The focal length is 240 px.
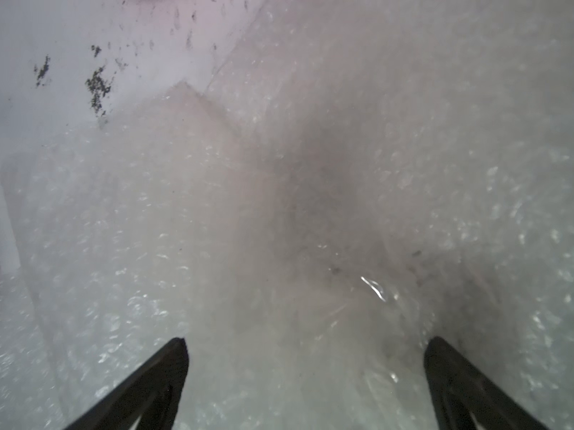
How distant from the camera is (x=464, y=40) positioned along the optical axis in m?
0.091

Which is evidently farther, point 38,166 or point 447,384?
point 38,166

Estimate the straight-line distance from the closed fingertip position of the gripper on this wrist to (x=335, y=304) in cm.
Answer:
2.4

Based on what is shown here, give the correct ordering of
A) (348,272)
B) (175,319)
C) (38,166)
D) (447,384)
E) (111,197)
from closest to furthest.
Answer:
(447,384), (348,272), (175,319), (111,197), (38,166)

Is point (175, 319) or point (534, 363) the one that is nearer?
point (534, 363)

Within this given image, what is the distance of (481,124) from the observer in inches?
3.45

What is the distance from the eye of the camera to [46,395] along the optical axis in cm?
21.5

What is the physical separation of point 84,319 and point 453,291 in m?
0.248

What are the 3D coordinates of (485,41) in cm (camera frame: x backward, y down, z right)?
(-8.8, -6.4, 7.8)

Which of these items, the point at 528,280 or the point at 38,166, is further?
the point at 38,166

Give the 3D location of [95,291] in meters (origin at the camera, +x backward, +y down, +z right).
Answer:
(-0.193, 0.053, -0.142)

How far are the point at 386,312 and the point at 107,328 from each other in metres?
0.194

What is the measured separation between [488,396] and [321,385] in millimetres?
70

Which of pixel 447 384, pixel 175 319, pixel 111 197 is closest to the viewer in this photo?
pixel 447 384

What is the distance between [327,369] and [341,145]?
0.098 m

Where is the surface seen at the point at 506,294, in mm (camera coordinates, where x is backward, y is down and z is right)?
(-82, 27, 81)

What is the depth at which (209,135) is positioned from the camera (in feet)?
0.491

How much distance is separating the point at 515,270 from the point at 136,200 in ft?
0.698

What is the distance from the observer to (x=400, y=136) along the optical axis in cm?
10.1

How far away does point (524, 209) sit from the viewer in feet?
0.265

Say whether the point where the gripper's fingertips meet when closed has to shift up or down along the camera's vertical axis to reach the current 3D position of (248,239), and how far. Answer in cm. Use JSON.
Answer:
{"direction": "up", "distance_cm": 3.8}

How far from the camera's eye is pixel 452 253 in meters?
0.091

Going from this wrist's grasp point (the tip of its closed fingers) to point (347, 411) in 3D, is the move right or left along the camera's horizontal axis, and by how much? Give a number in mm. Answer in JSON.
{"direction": "right", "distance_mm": 19}

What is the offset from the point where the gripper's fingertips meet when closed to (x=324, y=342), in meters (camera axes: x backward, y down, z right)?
(-0.018, 0.006, 0.010)

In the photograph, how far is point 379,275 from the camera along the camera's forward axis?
0.103 metres

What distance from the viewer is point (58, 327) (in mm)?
213

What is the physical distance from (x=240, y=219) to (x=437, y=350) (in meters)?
0.106
